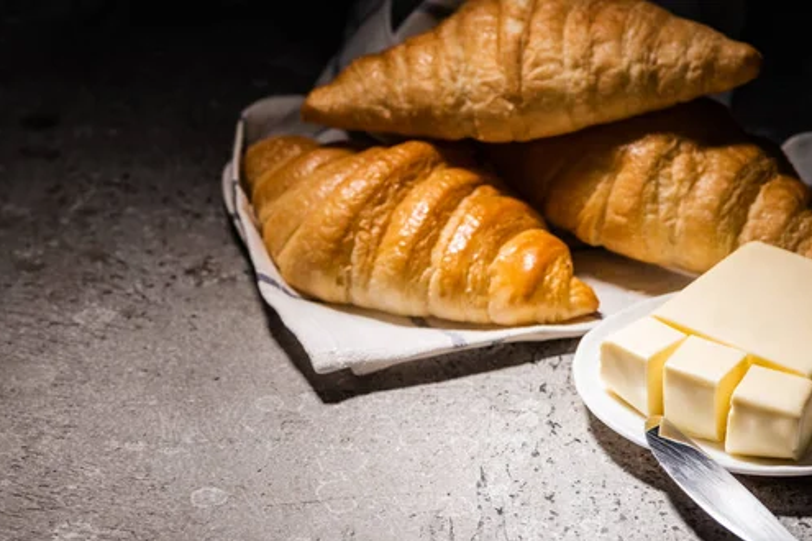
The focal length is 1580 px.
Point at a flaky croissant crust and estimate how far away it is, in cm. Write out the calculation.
Position in the image: (407, 235)
Endpoints: (246, 182), (594, 297)
Size in the image = √((594 − 246)² + (297 − 182)²) = 367 px
Physical size ≈ 14.8 cm
Distance from the camera = focal length × physical size / size in the image = 1580 × 14.8 / 367 = 63.7 cm
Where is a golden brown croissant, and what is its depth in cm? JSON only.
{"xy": [671, 187], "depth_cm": 64.2}
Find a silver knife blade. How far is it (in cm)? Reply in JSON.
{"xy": [724, 495], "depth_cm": 52.7}
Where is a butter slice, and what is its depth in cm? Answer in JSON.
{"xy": [798, 318], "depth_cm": 55.4}
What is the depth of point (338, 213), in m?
0.640
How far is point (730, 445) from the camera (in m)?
0.539
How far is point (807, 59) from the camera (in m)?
0.811
